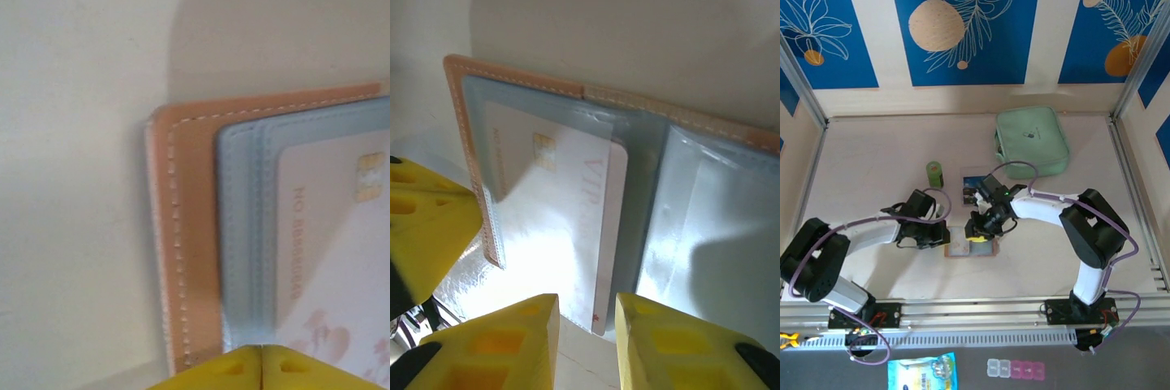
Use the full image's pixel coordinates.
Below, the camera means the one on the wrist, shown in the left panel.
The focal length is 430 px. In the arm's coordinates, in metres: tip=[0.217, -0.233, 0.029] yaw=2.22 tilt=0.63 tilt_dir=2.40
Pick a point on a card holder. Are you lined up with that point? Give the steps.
Card holder: pixel (174, 242)
Where the gripper would land if lowered vertically: (241, 348)
Gap right in the picture ≈ -0.013 m
Gap up in the picture ≈ 0.030 m
Picture right, in the arm's axes = (cos(yaw), sin(yaw)) = (cos(2.22), sin(2.22)) = (-0.605, 0.797)
Picture up, in the arm's axes = (-sin(yaw), cos(yaw)) = (-0.797, -0.605)
Move = gap right × picture right + gap up × picture up = -0.013 × (-0.605, 0.797) + 0.030 × (-0.797, -0.605) = (-0.016, -0.029) m
New position = tip + move = (0.217, -0.233) + (-0.016, -0.029) = (0.201, -0.262) m
Length of the move = √((-0.016)² + (-0.029)²) = 0.033 m
Lined up (within 0.02 m)? 0.033 ≥ 0.02, so no
